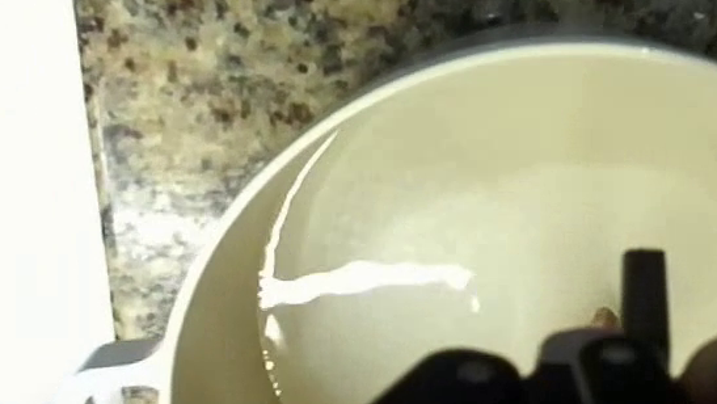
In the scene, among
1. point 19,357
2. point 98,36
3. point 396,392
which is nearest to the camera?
point 396,392

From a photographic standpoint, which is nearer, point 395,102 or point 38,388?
point 395,102

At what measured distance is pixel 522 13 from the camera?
13.85 inches

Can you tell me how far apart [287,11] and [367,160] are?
0.061 m

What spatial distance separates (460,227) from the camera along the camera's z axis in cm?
37.5

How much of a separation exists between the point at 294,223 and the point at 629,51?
6.27 inches

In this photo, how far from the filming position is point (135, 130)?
0.385 metres

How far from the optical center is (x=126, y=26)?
14.62 inches

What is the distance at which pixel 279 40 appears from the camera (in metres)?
0.366

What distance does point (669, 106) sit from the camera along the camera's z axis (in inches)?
13.23

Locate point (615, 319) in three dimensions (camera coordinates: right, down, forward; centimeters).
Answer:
(10.2, 4.7, 37.4)

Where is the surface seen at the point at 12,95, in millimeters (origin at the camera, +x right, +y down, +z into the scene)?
(-176, -55, 548)

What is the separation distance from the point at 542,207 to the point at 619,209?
31mm

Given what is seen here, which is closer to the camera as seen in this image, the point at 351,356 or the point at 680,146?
the point at 680,146

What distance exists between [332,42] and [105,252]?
0.415ft

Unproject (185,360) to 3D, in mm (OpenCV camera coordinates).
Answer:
(-50, 47, 301)

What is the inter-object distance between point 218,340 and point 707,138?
0.187 meters

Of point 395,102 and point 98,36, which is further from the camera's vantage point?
point 98,36

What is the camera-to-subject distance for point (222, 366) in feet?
1.097

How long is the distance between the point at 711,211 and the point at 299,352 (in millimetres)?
170

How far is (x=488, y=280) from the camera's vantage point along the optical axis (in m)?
0.382

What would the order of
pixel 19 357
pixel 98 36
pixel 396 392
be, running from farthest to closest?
pixel 19 357, pixel 98 36, pixel 396 392

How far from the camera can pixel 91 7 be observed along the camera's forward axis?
370mm
